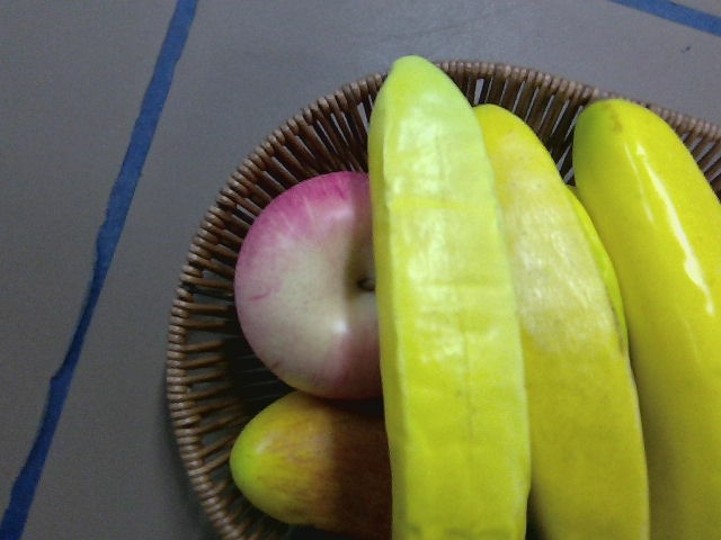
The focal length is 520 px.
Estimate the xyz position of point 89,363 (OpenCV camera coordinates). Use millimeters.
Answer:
(-121, 43, 232)

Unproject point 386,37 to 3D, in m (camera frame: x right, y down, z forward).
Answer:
(0.012, -0.112, 0.252)

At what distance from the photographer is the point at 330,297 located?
0.519 feet

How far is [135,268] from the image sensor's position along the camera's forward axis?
23.6 centimetres

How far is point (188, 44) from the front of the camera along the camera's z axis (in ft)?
0.805

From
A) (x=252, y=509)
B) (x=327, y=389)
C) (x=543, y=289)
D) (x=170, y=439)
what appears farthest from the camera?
(x=170, y=439)

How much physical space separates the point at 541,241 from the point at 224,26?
0.186 metres

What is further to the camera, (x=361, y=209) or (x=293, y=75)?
(x=293, y=75)

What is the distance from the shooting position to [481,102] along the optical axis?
21.5 cm

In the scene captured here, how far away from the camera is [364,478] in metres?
0.171

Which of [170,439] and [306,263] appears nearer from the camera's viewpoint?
[306,263]

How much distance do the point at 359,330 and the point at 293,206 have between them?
45 millimetres

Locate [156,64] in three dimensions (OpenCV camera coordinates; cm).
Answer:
(-9.6, -9.5, 24.4)

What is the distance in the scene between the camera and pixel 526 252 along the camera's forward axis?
0.484 feet

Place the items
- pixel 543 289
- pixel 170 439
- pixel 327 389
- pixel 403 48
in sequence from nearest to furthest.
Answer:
pixel 543 289 → pixel 327 389 → pixel 170 439 → pixel 403 48

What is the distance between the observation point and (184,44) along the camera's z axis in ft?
0.804

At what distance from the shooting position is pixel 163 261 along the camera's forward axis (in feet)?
0.778

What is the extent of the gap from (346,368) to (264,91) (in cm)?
14.9

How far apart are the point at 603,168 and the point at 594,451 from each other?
9.4cm

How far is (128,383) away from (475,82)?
0.197 m

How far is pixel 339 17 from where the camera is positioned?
0.825 feet

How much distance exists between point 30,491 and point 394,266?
0.671 feet

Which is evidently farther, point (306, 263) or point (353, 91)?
point (353, 91)
